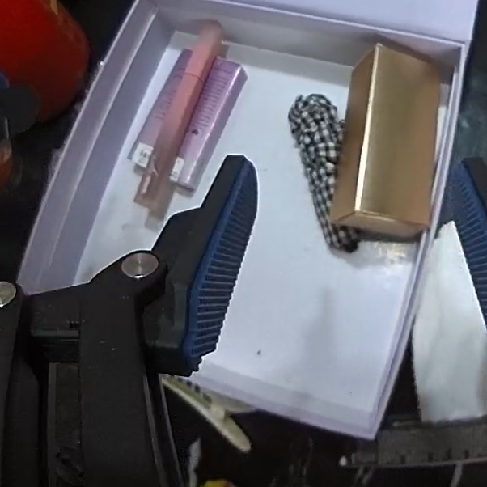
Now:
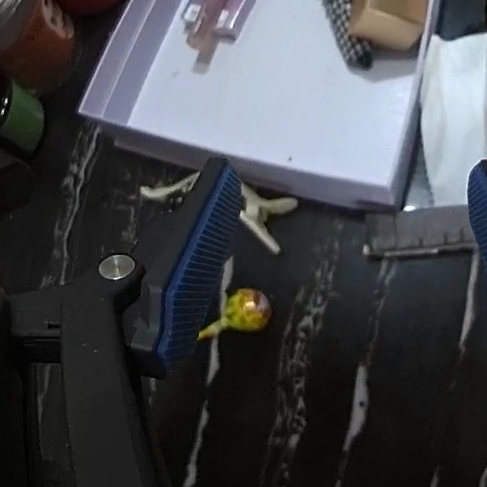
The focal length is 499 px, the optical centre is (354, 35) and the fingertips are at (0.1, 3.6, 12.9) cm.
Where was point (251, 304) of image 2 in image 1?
out of view
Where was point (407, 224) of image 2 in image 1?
[389, 442]
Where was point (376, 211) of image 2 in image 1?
[355, 439]
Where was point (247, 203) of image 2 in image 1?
[211, 404]
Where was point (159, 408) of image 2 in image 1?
out of view
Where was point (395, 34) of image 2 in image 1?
[389, 228]
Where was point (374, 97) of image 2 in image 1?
[359, 290]
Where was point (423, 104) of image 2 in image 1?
[416, 313]
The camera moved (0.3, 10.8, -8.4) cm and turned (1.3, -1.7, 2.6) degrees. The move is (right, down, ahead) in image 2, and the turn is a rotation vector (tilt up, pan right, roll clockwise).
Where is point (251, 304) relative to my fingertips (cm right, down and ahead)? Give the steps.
In image 1: out of view, so can't triangulate
Depth: about 25.8 cm
Right of the camera: about -6.1 cm
Down from the camera: about 15.8 cm
Offset = (right, down, depth) - fingertips = (-6.1, 15.8, 25.8) - (0.1, 3.6, 12.9) = (-6.2, 12.2, 12.9) cm
Between the fingers? no
